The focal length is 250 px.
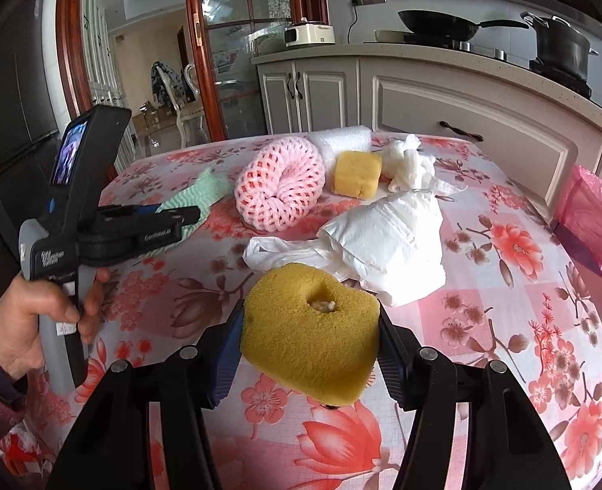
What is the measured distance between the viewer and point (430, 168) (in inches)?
9.17

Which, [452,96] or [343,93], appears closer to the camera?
[452,96]

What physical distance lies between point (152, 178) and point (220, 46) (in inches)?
48.57

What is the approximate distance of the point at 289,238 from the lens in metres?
0.23

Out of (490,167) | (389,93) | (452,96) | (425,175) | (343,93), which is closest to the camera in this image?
(425,175)

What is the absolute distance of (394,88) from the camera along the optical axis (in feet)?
1.89

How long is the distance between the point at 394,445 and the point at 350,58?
90.2cm

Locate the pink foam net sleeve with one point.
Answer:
[281,187]

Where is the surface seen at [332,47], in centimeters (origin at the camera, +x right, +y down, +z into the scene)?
(9.9, -66.4, 63.7)

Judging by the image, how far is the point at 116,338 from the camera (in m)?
0.16

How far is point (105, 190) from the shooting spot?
1.355 ft

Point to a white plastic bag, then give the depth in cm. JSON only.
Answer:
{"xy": [371, 240], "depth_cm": 14.1}

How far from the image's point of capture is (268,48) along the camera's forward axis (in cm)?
122.5

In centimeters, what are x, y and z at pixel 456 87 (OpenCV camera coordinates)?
(37.2, -38.1, 42.3)

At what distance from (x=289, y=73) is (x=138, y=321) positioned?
1114mm

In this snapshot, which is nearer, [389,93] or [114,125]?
[114,125]

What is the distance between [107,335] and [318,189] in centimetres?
24.6

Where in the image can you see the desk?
(508, 361)

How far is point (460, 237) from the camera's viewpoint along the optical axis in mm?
205

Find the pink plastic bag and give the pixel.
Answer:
[596,220]

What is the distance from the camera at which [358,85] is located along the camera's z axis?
0.68m
